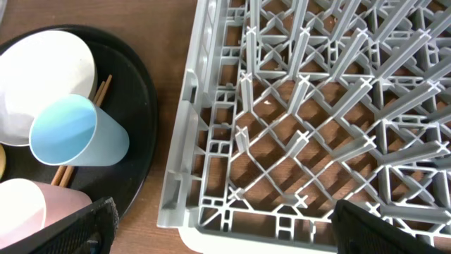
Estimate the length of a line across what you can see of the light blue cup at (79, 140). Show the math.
True size ≈ 7.3 cm
Opposite edges: (79, 95), (79, 165)
Apparent size = 165 - 95 = 70 px
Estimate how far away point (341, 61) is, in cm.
26.1
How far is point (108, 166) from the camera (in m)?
0.306
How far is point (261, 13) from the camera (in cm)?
33.3
